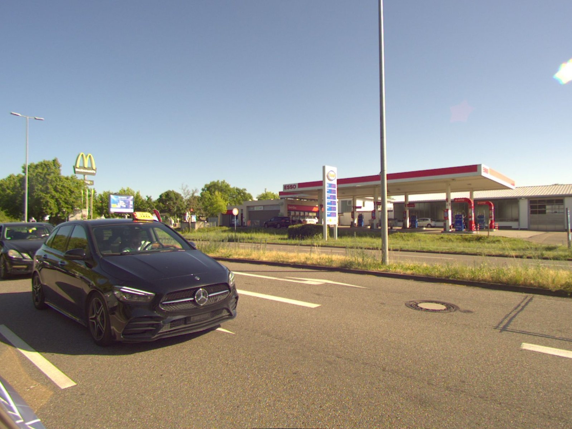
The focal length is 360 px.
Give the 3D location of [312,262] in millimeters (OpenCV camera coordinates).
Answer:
(805, 1411, 10805)

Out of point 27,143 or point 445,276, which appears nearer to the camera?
point 445,276

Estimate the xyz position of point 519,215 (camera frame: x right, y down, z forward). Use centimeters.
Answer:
(3181, 11, 4847)

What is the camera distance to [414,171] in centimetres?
3450

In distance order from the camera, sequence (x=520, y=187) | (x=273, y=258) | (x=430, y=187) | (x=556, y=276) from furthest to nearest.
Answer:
(x=520, y=187), (x=430, y=187), (x=273, y=258), (x=556, y=276)

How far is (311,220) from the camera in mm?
61382

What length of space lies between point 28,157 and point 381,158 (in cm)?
3198

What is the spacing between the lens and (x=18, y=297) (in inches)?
282

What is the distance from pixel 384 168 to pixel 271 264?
4.54 m

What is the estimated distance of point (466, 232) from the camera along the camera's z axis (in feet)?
112

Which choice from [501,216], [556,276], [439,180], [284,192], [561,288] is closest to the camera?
[561,288]

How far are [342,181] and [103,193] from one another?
59938mm

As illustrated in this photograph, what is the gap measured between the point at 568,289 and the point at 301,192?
40.7 m

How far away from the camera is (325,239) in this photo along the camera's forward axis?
3096 cm

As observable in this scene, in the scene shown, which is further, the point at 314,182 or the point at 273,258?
the point at 314,182

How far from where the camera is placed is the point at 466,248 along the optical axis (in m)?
20.3

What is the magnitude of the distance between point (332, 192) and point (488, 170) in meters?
14.3

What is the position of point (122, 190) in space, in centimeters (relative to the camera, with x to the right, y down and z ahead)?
(-3250, -468, 7094)

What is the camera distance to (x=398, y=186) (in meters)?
39.1

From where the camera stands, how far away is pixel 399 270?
9.17 m

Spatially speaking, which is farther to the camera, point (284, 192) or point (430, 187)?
point (284, 192)

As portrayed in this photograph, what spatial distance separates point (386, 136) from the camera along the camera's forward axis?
984 cm

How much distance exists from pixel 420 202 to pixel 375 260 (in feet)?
167
